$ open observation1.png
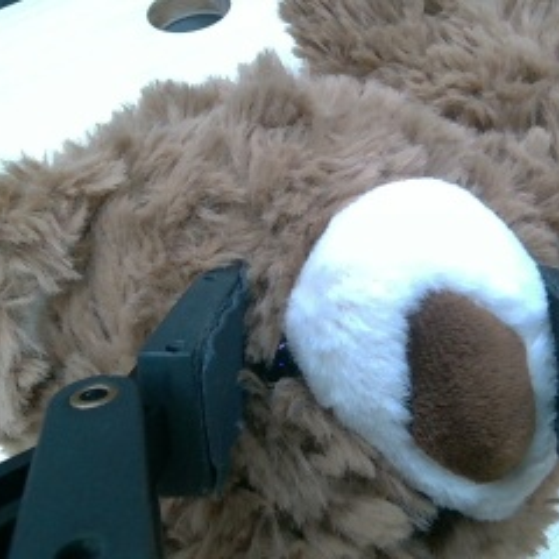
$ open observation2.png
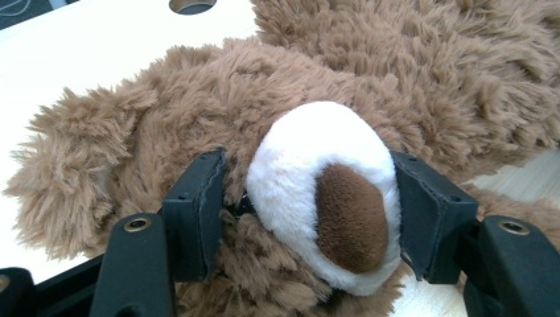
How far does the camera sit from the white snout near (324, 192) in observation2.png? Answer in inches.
Measured from the camera, the white snout near (324, 192) in observation2.png is 2.7 inches away.
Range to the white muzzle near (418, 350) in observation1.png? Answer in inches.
From where the picture was taken, the white muzzle near (418, 350) in observation1.png is about 2.6 inches away.
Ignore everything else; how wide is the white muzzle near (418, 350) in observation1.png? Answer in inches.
The white muzzle near (418, 350) in observation1.png is roughly 1.8 inches across.
